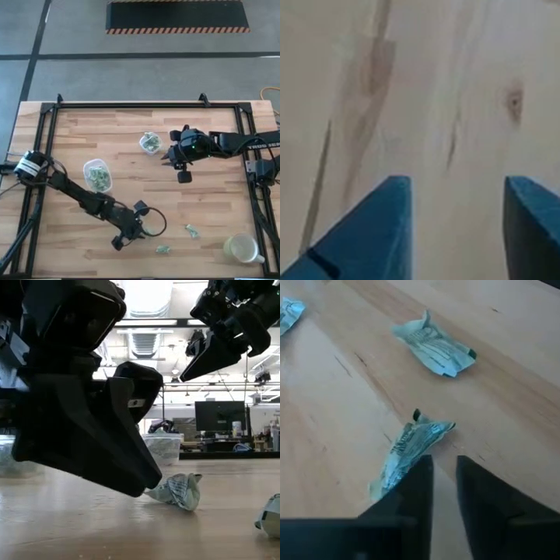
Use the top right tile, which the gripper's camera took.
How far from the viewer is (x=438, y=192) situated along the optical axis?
0.855ft

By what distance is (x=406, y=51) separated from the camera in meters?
0.289

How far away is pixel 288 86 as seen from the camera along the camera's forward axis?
269 mm

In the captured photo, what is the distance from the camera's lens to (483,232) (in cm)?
25.6

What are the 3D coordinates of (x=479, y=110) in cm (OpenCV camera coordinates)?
(2.8, -1.4, 28.2)

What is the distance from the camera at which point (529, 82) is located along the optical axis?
295 millimetres

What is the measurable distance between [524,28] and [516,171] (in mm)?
81

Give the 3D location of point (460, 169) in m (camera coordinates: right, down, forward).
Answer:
(0.018, 0.013, 0.267)

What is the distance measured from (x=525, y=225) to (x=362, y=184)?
0.543 ft

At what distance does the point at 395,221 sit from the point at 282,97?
19.2 cm

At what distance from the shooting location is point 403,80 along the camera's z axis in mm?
282

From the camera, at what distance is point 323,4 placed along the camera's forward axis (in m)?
0.292

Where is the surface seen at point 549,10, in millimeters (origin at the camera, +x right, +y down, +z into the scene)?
(69, -69, 318)

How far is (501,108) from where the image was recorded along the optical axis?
0.285m

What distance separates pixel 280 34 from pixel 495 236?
0.134 metres

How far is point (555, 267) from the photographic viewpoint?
0.084 metres

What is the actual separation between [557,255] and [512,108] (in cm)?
20.8

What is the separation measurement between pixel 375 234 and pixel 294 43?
213mm
